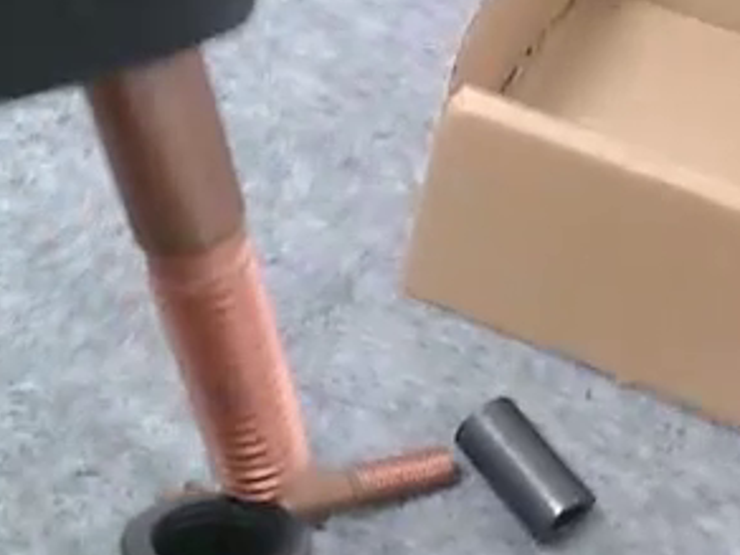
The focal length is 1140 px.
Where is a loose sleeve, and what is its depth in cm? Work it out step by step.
Location: (523, 465)
Edges: (474, 413), (572, 527)
Size in the image = √((572 − 474)² + (527 − 413)²) = 150 px
True size ≈ 3.6 cm
Depth = focal length × true size ÷ size in the image = 1140 × 3.6 ÷ 150 = 27.4 cm
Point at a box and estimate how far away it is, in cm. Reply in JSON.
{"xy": [713, 287], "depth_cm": 26.8}
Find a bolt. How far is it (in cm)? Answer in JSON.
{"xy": [201, 287], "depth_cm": 11.7}
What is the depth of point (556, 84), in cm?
38.5
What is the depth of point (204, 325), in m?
0.121
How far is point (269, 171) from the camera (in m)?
0.351
